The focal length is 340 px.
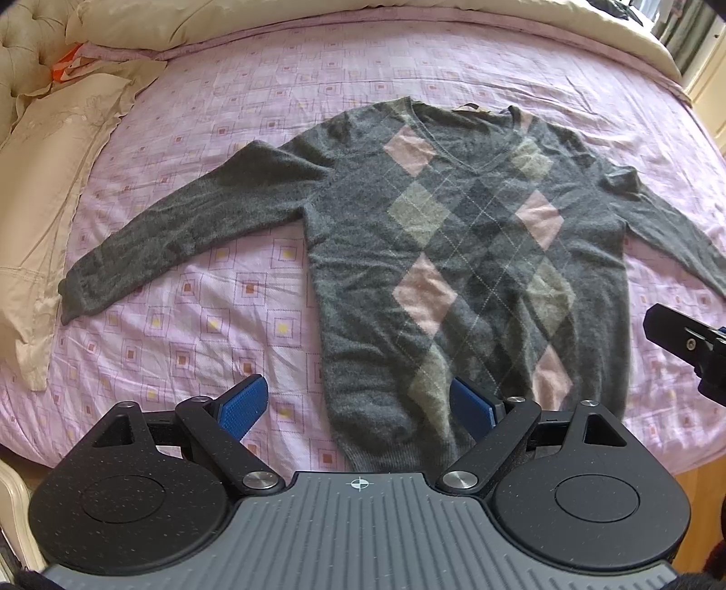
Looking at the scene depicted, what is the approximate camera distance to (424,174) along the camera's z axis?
0.391m

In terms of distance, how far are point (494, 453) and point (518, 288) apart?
300mm

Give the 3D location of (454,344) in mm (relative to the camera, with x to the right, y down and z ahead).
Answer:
(92, 39, 325)

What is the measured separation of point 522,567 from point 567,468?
0.099 ft

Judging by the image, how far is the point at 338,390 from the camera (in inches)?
12.61

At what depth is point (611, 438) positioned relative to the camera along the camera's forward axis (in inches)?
2.74

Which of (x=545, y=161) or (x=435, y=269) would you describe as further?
(x=545, y=161)

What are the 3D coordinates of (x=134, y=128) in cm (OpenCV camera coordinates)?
(-43.4, -33.7, 48.0)

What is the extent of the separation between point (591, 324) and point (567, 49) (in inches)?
27.79

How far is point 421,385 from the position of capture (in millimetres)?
314

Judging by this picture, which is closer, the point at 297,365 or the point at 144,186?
the point at 297,365

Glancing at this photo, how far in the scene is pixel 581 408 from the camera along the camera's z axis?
8.3 cm

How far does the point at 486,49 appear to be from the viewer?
0.507 metres

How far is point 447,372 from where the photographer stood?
0.317m

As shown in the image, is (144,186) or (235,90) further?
(235,90)

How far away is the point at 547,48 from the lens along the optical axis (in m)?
0.521

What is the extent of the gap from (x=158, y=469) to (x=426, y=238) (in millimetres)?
340

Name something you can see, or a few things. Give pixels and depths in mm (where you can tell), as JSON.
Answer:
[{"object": "grey V-neck sweater", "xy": [462, 253], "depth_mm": 355}, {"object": "cream pillow", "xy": [49, 164]}, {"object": "pink patterned bed sheet", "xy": [190, 327], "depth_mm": 349}]
